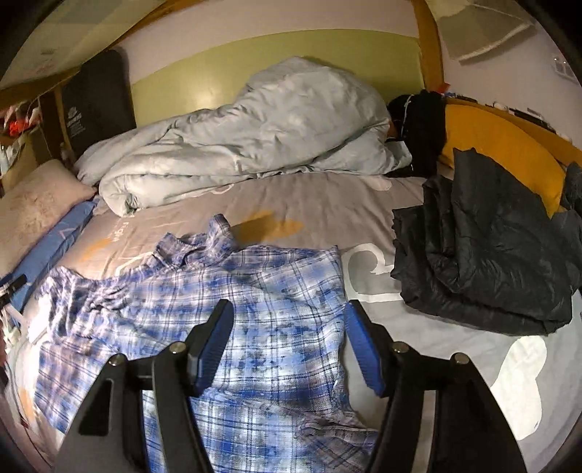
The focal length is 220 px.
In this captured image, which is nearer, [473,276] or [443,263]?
[473,276]

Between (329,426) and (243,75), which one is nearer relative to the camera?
(329,426)

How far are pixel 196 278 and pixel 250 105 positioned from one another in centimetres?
55.3

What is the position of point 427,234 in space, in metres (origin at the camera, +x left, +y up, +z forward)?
(-0.162, 0.013, 0.225)

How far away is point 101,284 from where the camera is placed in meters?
0.39

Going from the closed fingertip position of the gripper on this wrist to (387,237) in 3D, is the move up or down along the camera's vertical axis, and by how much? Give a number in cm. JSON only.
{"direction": "up", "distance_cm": 5.2}

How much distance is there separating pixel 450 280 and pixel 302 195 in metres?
0.41

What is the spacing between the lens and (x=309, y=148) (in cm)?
56.8

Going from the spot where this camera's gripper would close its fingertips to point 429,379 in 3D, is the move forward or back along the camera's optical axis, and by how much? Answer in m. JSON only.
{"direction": "back", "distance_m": 0.071}

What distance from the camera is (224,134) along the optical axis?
63.4 centimetres

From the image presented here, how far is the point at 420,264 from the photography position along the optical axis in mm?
214

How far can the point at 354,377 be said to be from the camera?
19.9 centimetres

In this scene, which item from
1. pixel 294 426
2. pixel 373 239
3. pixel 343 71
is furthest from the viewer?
pixel 343 71

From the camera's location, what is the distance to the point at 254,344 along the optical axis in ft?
0.79

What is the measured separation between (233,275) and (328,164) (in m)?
0.44

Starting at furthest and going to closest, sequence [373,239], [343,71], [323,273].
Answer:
1. [343,71]
2. [373,239]
3. [323,273]

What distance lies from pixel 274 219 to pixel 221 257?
0.485ft

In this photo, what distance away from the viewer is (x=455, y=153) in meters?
0.18

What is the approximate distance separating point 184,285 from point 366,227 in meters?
0.34

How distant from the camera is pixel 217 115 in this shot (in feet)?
2.09

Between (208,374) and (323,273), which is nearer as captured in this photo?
(208,374)

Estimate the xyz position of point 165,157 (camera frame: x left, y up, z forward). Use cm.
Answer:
(39.2, 28.2, 59.4)

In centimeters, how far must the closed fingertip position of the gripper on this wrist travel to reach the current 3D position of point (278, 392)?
11.6

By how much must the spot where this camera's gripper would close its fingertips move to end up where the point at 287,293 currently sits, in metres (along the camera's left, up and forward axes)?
(0.003, -0.029, 0.176)

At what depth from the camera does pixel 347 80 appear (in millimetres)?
483

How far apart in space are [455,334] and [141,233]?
73.2 centimetres

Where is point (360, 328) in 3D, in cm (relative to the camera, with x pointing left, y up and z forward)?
(-3.2, -3.6, 9.1)
